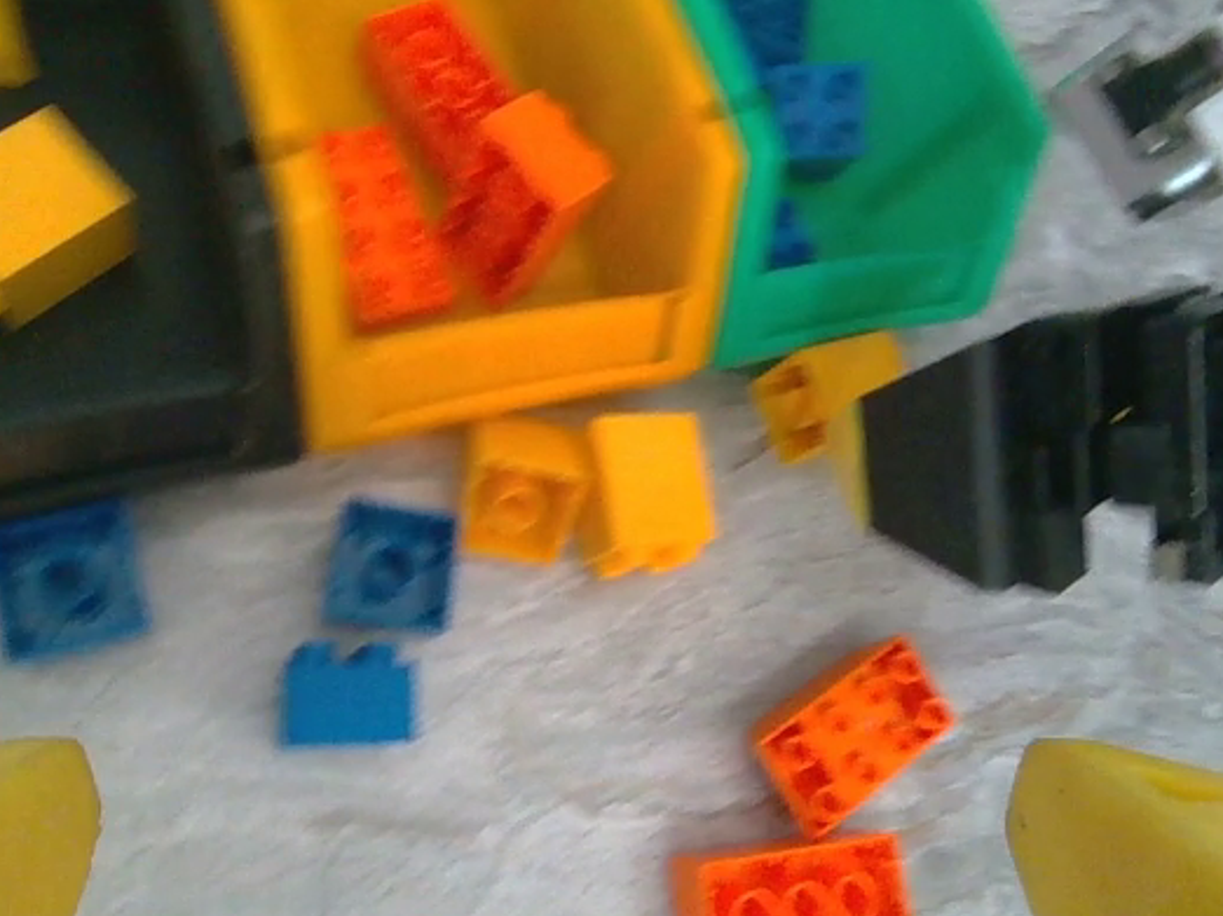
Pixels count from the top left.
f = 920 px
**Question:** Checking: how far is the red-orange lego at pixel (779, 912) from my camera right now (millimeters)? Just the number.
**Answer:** 246

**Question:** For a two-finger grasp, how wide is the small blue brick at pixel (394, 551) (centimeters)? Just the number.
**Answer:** 3.1

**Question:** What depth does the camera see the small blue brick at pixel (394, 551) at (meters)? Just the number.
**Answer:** 0.244

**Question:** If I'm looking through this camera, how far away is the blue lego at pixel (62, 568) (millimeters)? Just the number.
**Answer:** 219

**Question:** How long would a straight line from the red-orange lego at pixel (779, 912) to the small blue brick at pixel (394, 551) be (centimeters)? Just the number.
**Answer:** 14.2

